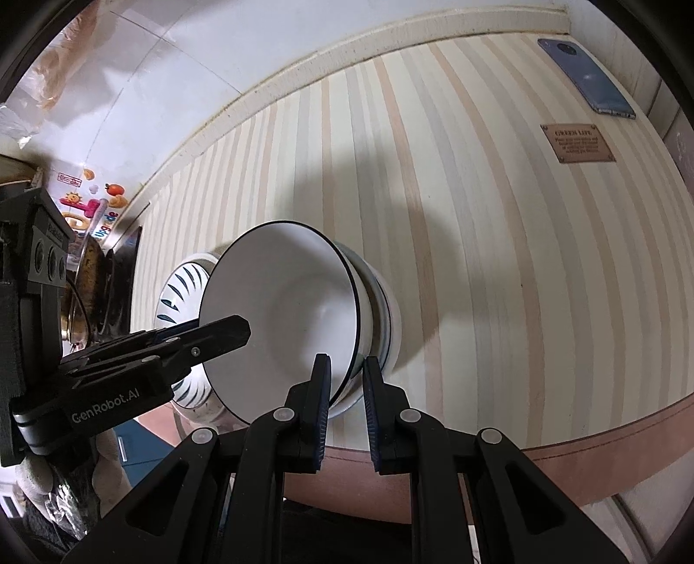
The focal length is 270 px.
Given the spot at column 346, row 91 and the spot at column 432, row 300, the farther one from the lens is the spot at column 346, row 91.
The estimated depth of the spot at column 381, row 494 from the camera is 19.9 centimeters.
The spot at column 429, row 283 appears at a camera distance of 21.3 centimeters.
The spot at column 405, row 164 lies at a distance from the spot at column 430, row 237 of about 8.2 centimeters.
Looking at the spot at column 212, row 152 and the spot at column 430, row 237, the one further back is the spot at column 212, row 152.
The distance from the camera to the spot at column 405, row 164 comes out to 23.7 centimeters.
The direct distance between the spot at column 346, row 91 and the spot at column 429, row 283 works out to 28.2 centimeters.
